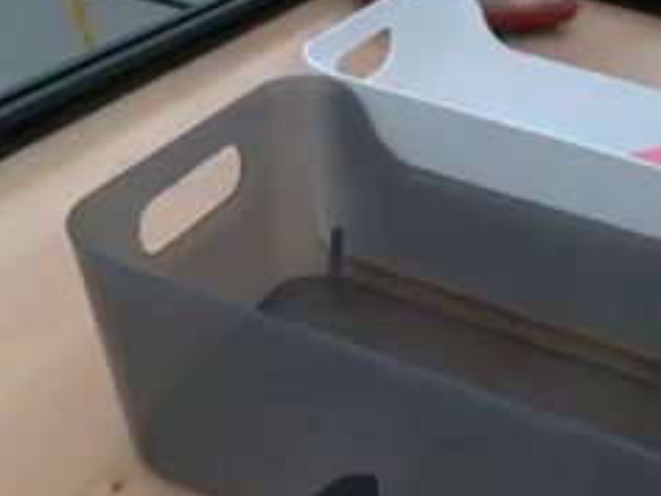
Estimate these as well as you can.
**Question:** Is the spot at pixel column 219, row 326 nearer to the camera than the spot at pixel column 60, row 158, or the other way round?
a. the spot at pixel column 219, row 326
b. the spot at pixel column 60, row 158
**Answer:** a

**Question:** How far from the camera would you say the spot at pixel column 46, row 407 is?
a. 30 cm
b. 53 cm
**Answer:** a

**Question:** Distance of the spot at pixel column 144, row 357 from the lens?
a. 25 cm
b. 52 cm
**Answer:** a

